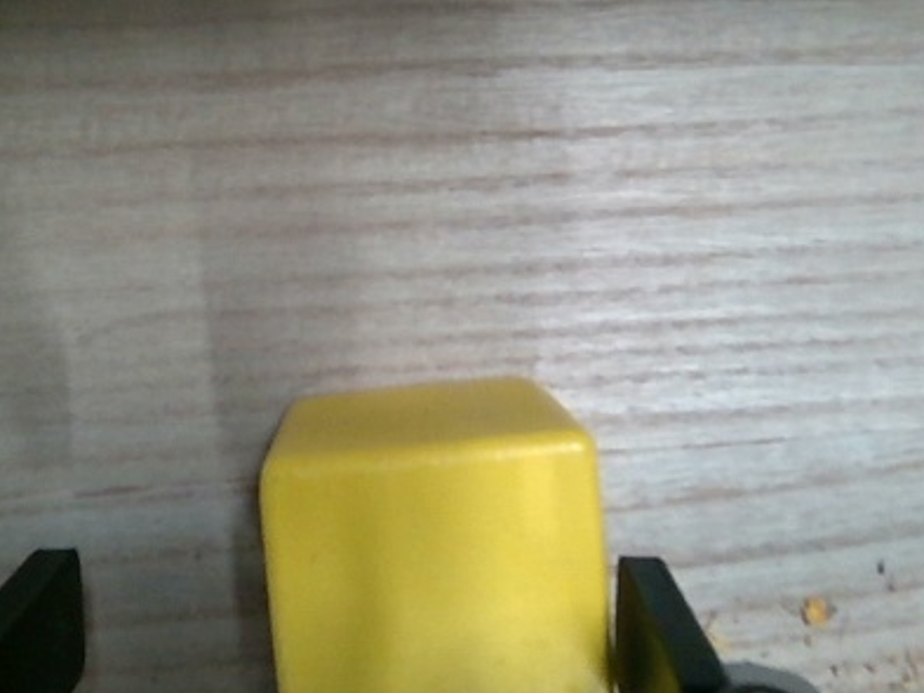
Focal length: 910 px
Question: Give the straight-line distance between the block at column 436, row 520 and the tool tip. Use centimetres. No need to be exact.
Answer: about 4 centimetres

